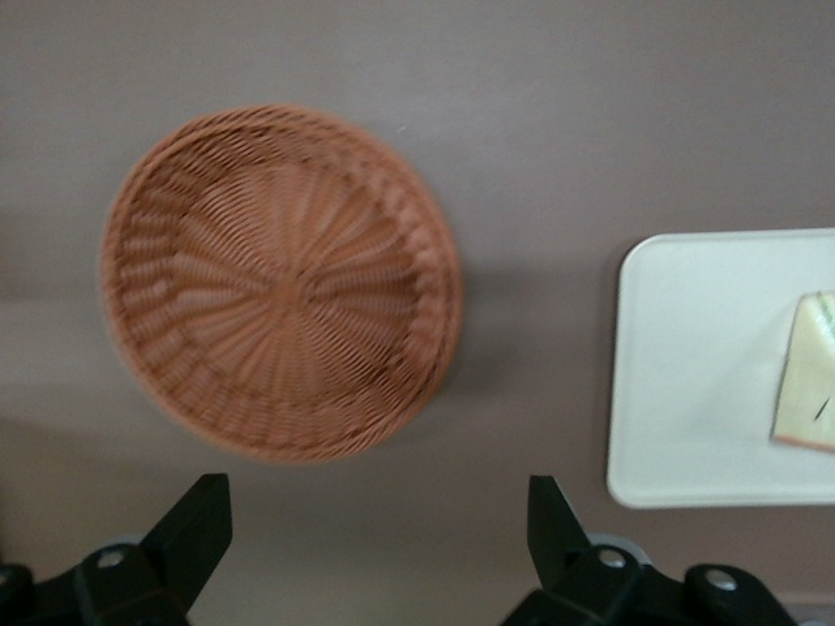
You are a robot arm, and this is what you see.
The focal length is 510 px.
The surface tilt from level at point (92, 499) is 0°.
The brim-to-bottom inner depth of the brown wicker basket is 4 centimeters.
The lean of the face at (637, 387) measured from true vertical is 89°.
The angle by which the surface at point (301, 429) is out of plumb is 42°.
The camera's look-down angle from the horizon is 75°.
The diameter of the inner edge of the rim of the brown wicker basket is 28 centimeters.
